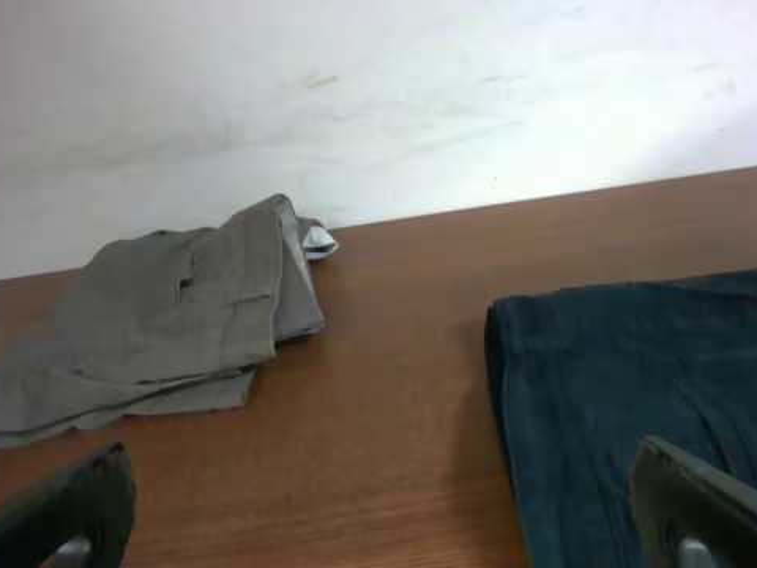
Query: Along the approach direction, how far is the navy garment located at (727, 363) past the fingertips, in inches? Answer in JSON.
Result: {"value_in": 7.4}
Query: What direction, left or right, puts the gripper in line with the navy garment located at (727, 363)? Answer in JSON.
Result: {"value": "right"}
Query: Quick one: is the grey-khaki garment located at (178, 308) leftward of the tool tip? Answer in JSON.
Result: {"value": true}
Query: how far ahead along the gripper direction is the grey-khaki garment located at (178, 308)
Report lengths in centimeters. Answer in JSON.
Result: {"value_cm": 30.7}
